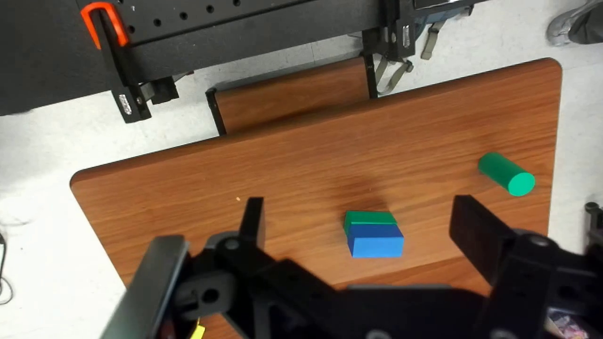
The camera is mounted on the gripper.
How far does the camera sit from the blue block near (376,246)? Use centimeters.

roughly 42.3 cm

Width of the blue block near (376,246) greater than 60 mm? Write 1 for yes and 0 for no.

0

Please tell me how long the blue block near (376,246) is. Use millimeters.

roughly 67 mm

